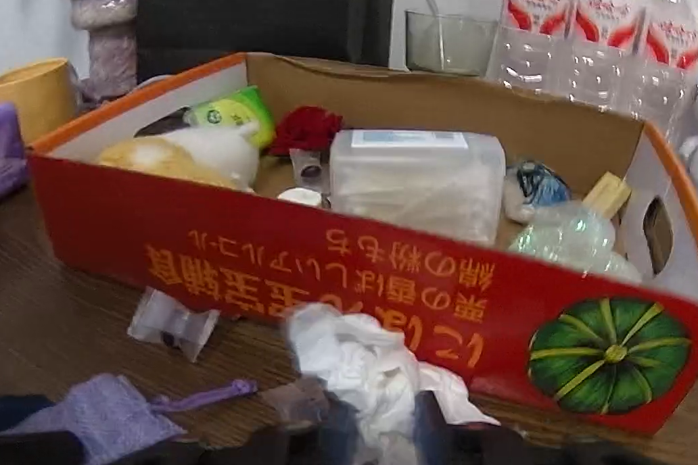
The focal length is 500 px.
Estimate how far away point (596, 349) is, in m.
0.169
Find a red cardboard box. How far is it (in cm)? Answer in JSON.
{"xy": [530, 332], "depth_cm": 17.4}
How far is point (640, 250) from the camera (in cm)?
26.8
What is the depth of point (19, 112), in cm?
34.8
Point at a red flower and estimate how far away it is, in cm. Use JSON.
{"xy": [308, 128], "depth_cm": 35.6}
